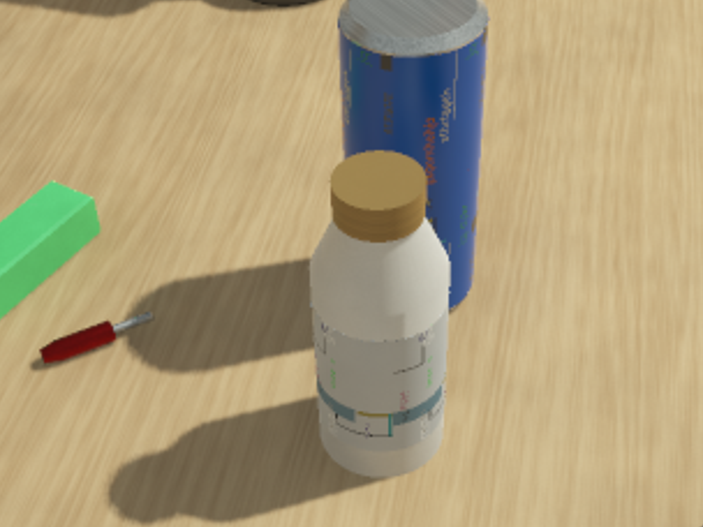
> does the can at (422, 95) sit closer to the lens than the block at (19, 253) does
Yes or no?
Yes
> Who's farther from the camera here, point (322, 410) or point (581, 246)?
Point (581, 246) sits farther back.
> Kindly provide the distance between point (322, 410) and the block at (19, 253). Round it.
Close to 16 cm.
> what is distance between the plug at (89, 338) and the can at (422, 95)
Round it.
Best guess: 17 cm.
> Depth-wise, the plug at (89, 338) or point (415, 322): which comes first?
The closer one is point (415, 322).
